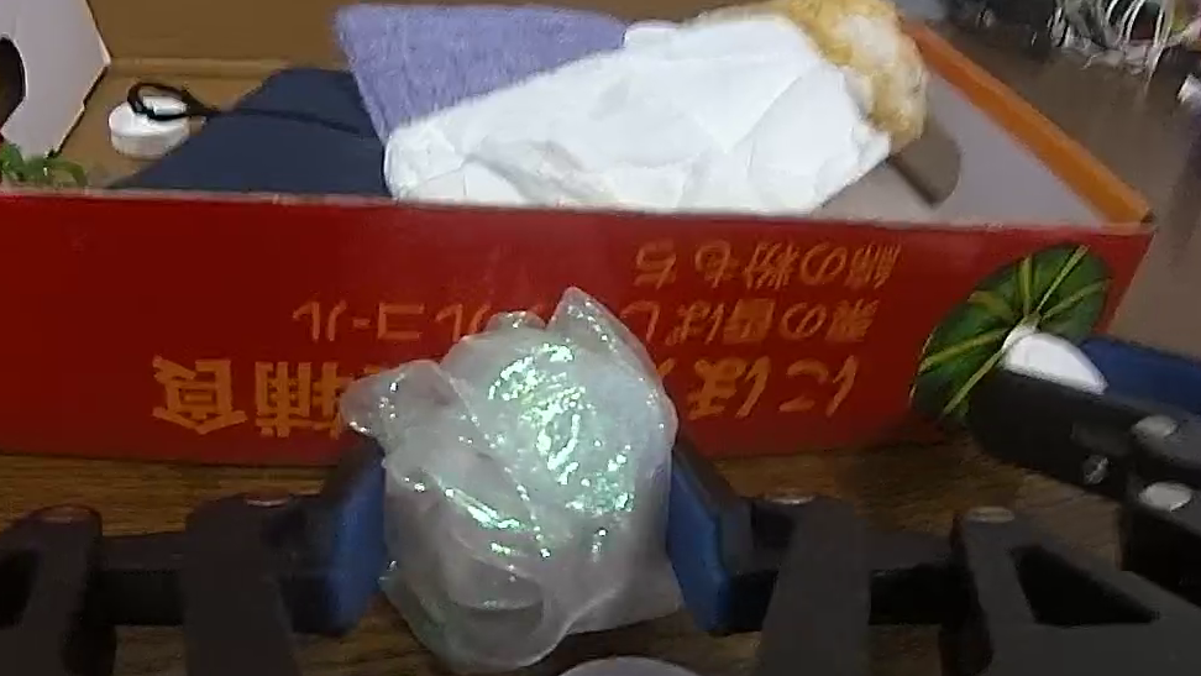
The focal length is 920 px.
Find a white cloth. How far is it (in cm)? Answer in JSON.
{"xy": [719, 115], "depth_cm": 21.8}
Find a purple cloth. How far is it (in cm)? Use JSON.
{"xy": [417, 59], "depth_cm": 25.0}
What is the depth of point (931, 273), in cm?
18.7
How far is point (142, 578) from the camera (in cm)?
8.8
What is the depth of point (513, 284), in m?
0.170
